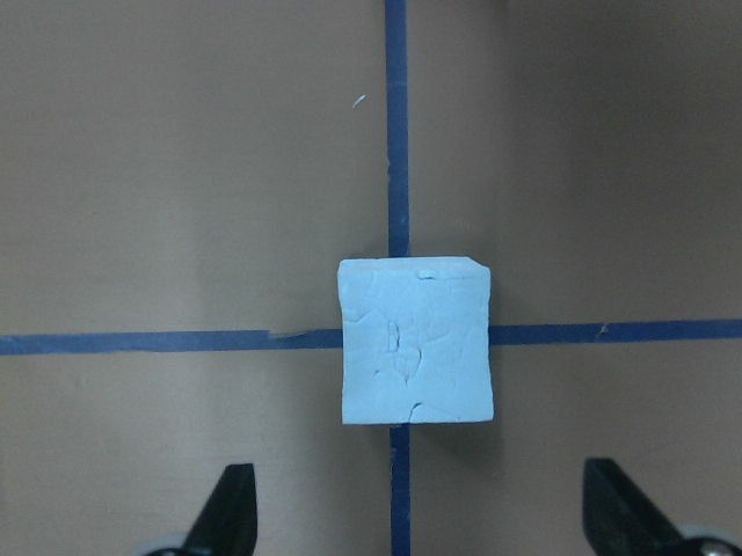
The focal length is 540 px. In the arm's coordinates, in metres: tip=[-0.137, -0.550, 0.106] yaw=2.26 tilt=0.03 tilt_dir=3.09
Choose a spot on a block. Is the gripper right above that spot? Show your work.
Block: at (415, 312)
Going straight down, the gripper lands at: (404, 417)
Error right in the picture ≈ 0.005 m
Error up in the picture ≈ 0.042 m
Picture right, in the arm's axes = (cos(yaw), sin(yaw)) = (cos(2.26), sin(2.26)) = (-0.636, 0.772)
Picture up, in the arm's axes = (-sin(yaw), cos(yaw)) = (-0.772, -0.636)
Move = error right * picture right + error up * picture up = 0.005 * (-0.636, 0.772) + 0.042 * (-0.772, -0.636) = (-0.036, -0.023) m
New position = tip + move = (-0.137, -0.550) + (-0.036, -0.023) = (-0.173, -0.573) m
Distance to move = sqrt((-0.036)^2 + (-0.023)^2) = 0.043 m
Lined up (within 0.02 m)? 0.043 >= 0.02, so no
